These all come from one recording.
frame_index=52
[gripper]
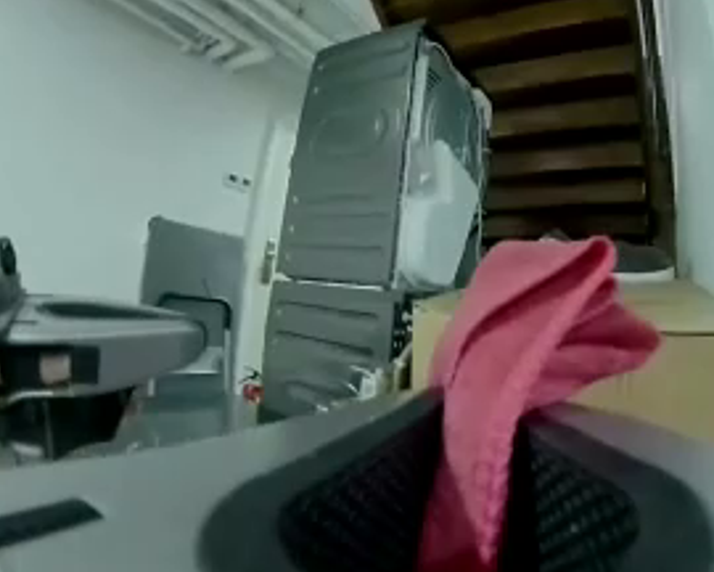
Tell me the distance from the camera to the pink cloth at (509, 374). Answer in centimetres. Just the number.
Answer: 9.7
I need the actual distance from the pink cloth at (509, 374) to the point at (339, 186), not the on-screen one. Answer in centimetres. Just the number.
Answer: 116.3
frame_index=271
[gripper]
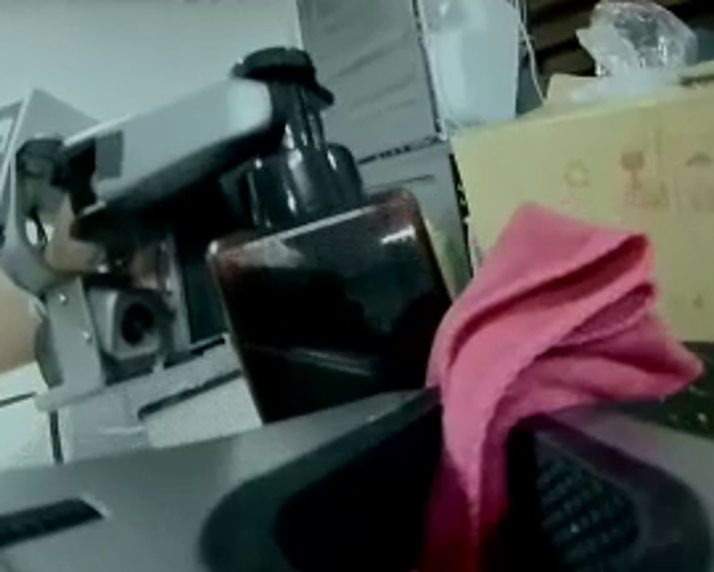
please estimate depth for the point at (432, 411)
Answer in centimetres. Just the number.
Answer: 10.2
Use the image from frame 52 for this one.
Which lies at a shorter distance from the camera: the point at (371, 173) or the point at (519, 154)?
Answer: point at (371, 173)
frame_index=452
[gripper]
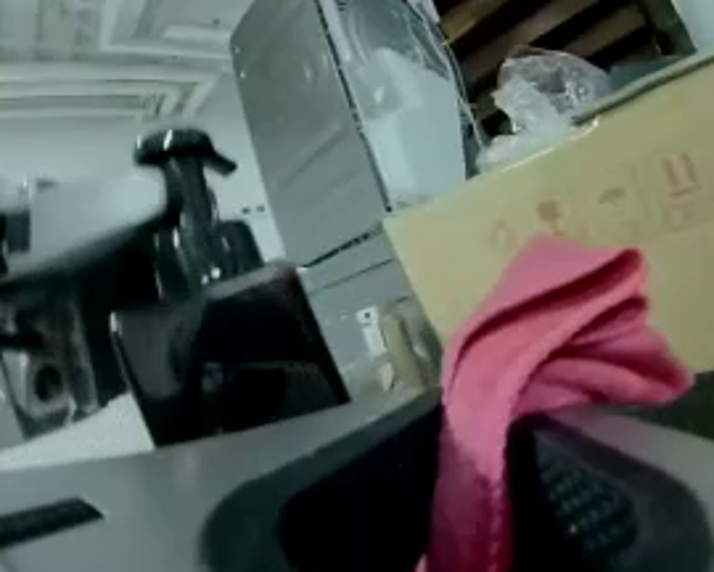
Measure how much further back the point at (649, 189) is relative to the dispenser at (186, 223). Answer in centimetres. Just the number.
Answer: 9.7
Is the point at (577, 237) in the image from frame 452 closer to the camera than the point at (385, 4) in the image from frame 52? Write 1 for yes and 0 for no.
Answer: 1
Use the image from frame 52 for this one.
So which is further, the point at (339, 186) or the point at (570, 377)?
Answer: point at (339, 186)
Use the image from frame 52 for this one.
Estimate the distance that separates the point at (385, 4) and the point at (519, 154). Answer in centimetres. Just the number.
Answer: 116.0
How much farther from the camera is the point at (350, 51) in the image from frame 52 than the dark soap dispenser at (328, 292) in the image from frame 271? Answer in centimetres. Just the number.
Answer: 112.5
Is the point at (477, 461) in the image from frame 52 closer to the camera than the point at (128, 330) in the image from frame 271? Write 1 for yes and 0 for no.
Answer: 1
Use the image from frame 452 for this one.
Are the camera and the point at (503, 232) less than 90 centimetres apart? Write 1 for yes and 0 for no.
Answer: 1
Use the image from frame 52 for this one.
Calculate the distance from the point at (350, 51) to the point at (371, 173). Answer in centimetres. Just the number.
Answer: 49.5
